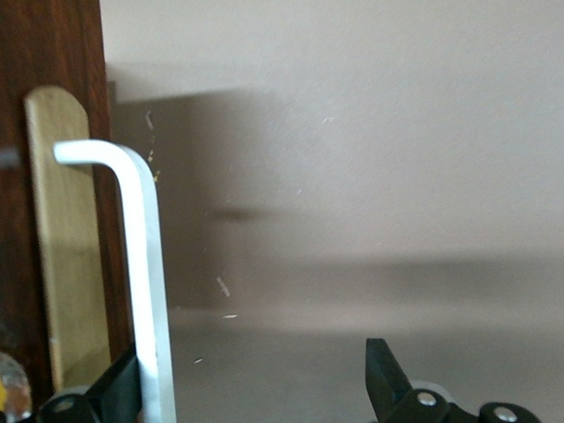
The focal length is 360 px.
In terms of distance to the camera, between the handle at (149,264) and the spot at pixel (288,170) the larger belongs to the spot at pixel (288,170).
